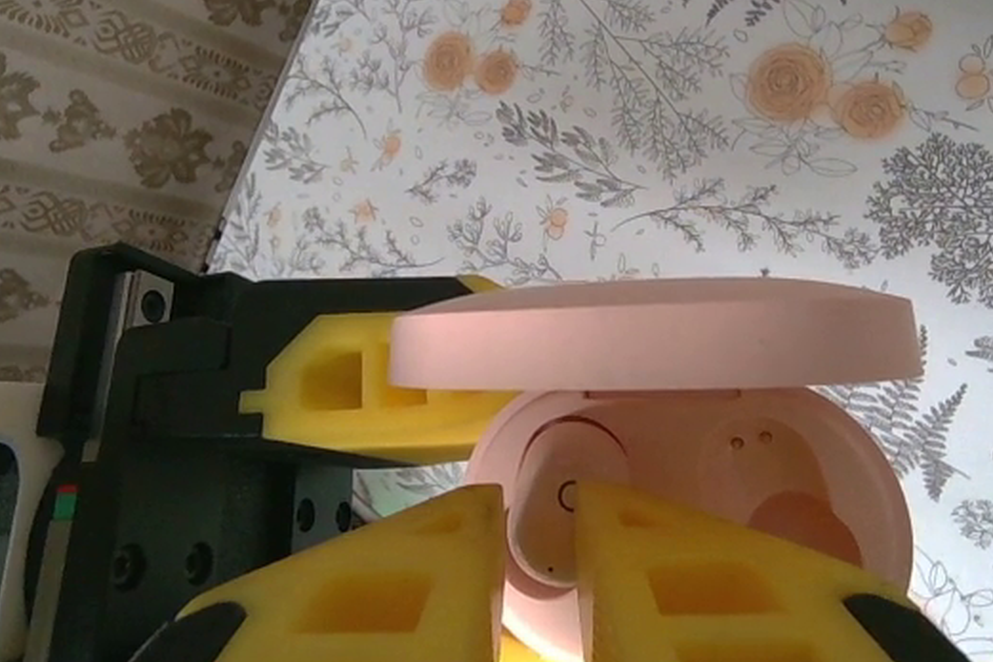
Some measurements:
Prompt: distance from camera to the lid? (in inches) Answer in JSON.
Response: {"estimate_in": 2.6}

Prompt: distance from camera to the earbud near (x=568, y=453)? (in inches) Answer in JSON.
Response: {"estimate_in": 4.0}

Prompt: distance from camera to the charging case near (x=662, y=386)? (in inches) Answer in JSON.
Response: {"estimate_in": 2.7}

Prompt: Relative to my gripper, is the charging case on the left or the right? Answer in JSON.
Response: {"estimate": "right"}

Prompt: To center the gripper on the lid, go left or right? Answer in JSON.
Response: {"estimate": "right"}

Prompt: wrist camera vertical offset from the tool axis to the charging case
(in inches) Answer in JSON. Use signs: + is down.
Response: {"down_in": -1.2}

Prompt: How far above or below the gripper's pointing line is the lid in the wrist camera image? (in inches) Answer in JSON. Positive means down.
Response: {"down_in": -1.4}

